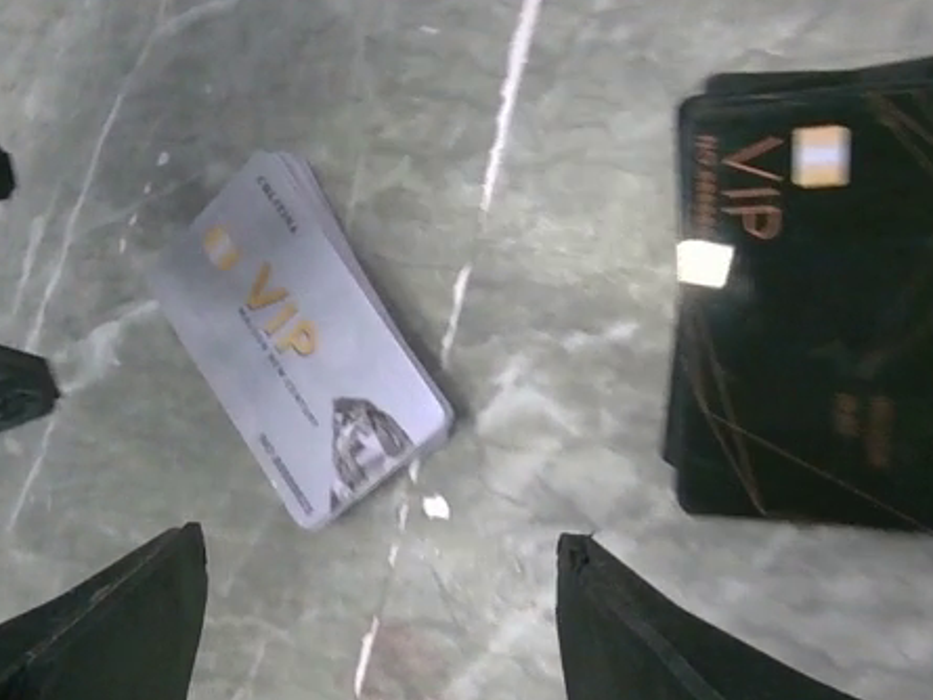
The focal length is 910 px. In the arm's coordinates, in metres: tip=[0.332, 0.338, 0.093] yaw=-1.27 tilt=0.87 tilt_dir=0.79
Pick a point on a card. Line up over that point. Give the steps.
Card: at (336, 405)
Spot straight below the gripper: (555, 472)
Offset right in the picture ≈ -0.054 m
Offset up in the picture ≈ 0.015 m
Picture right, in the arm's axes = (cos(yaw), sin(yaw)) = (cos(-1.27), sin(-1.27)) = (0.296, -0.955)
Picture up, in the arm's axes = (-sin(yaw), cos(yaw)) = (0.955, 0.296)
Move = offset right × picture right + offset up × picture up = -0.054 × (0.296, -0.955) + 0.015 × (0.955, 0.296) = (-0.002, 0.056) m
Target = tip + move = (0.332, 0.338) + (-0.002, 0.056) = (0.330, 0.394) m
Length of the move = √((-0.002)² + 0.056²) = 0.056 m
Lined up before moving (within 0.02 m)? 0.056 ≥ 0.02, so no
